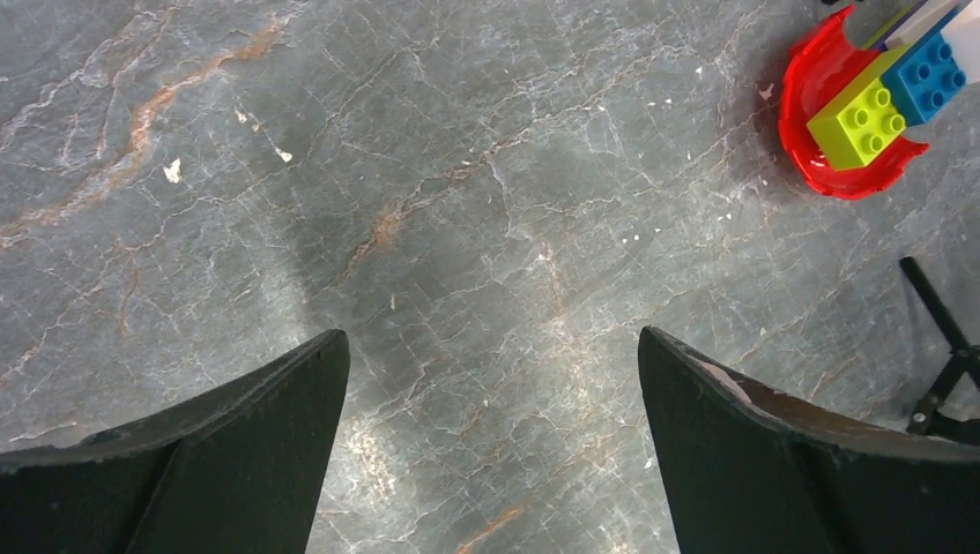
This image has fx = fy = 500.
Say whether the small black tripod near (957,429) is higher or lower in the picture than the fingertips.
lower
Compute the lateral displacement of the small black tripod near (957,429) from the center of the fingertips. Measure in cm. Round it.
right by 30
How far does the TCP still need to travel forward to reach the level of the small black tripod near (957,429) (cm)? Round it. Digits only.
5
